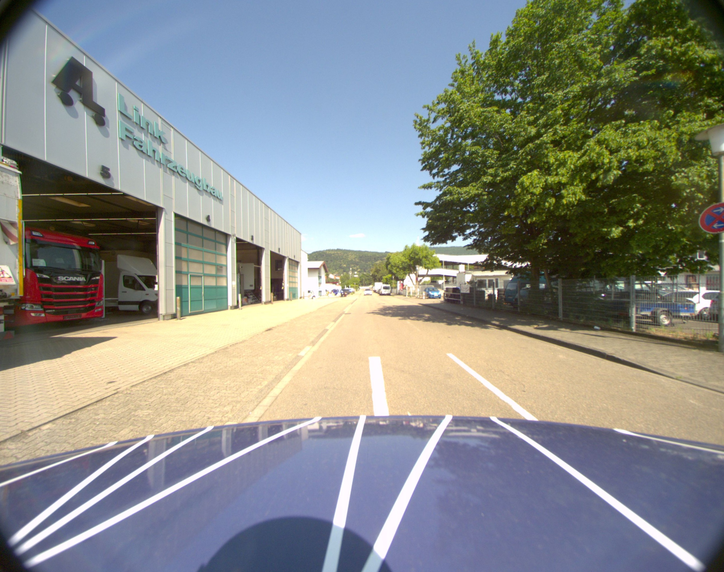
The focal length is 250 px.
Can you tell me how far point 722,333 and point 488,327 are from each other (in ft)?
16.1

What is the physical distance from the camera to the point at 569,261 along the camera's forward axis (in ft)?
33.2

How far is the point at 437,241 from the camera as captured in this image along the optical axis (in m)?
13.2

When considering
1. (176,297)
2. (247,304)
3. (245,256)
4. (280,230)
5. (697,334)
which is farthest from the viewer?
(245,256)

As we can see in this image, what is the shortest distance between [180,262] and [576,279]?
697 inches

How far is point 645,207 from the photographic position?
265 inches

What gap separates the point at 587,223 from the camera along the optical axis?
747cm

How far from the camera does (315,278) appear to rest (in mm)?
45018

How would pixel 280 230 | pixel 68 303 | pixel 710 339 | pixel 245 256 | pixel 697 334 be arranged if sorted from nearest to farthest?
pixel 710 339 → pixel 697 334 → pixel 68 303 → pixel 280 230 → pixel 245 256

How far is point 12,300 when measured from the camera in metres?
4.47

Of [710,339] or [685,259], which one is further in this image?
[685,259]

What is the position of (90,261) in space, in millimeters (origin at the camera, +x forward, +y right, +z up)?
(9829, -10537, 1077)

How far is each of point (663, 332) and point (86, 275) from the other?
18190 millimetres

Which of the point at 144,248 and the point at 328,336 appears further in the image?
the point at 144,248

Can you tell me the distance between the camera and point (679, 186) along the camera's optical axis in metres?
5.74

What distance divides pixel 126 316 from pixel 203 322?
21.8 feet

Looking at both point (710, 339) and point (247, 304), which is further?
point (247, 304)

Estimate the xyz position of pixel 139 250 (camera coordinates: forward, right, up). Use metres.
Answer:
(33.69, -29.72, 5.05)

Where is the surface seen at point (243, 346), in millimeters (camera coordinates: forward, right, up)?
(7211, -3411, -1626)

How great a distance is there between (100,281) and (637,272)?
18.1 meters

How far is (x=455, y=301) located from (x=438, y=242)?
956 cm

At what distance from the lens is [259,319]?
41.3ft

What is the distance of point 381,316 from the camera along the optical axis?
13.5 meters
